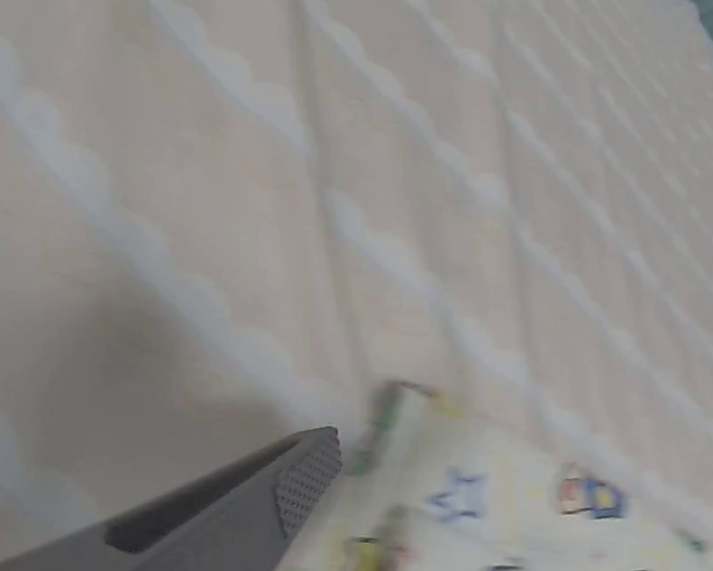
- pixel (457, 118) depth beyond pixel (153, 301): 9.5 cm
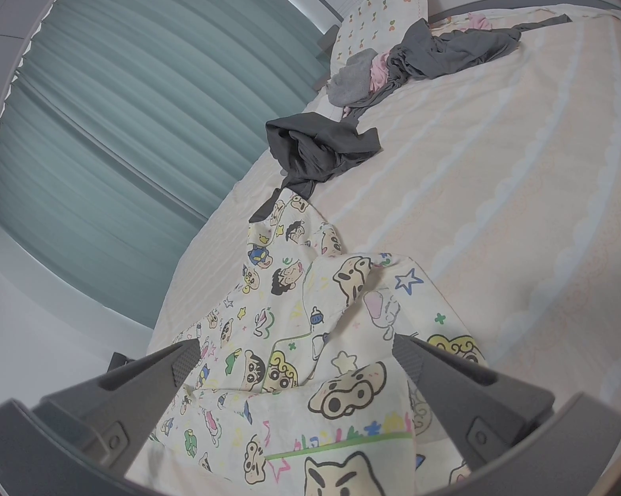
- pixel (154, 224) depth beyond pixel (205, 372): 112.6 cm
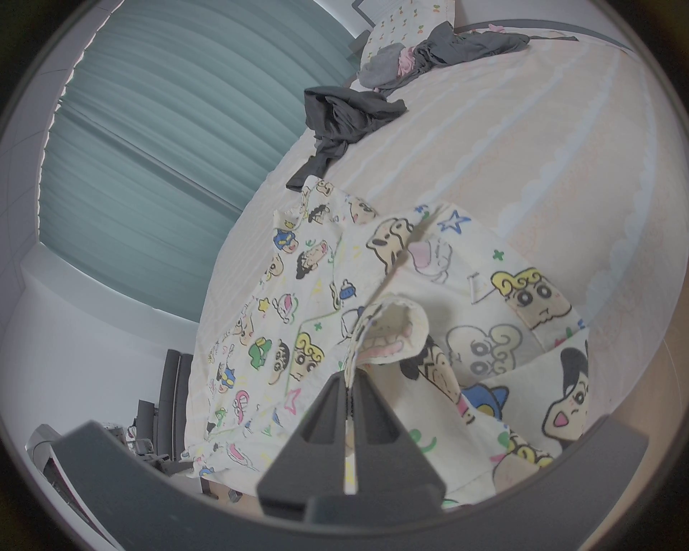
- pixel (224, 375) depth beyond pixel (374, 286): 12.4 cm
